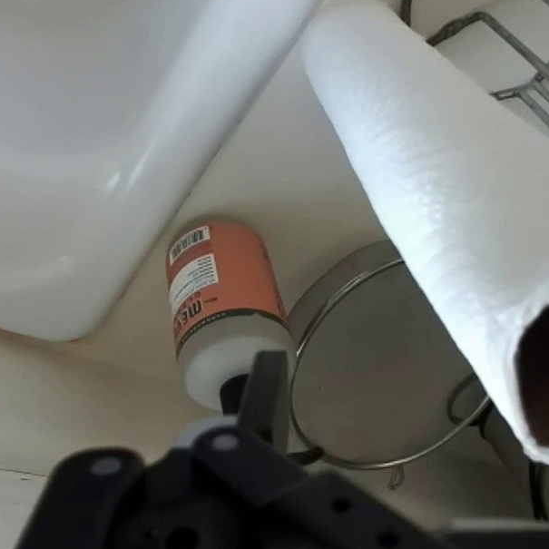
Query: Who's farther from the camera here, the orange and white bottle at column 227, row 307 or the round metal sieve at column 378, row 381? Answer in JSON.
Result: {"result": "round metal sieve"}
